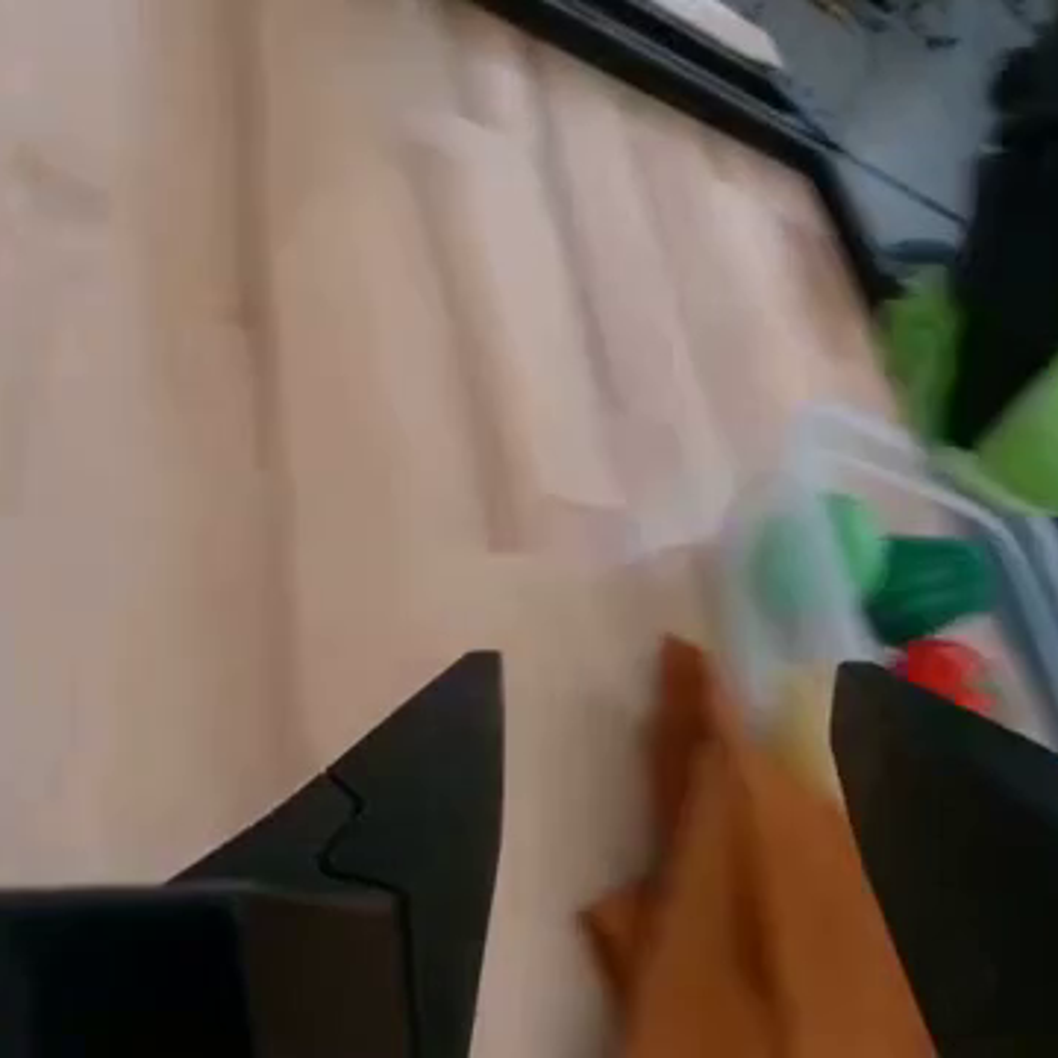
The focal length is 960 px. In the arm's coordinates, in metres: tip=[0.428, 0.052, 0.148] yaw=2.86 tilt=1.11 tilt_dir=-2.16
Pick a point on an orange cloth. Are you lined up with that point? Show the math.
Orange cloth: pixel (750, 968)
Going straight down, the gripper lands at: (255, 982)
Offset right in the image ≈ 0.117 m
Offset up in the image ≈ 0.012 m
Image right, in the arm's axes = (cos(yaw), sin(yaw)) = (cos(2.86), sin(2.86)) = (-0.961, 0.278)
Image up, in the arm's axes = (-sin(yaw), cos(yaw)) = (-0.278, -0.961)
Move = offset right × image right + offset up × image up = 0.117 × (-0.961, 0.278) + 0.012 × (-0.278, -0.961) = (-0.116, 0.021) m
Target = tip + move = (0.428, 0.052) + (-0.116, 0.021) = (0.312, 0.073) m
Distance to move = √((-0.116)² + 0.021²) = 0.118 m
Lined up (within 0.02 m)? 0.118 ≥ 0.02, so no
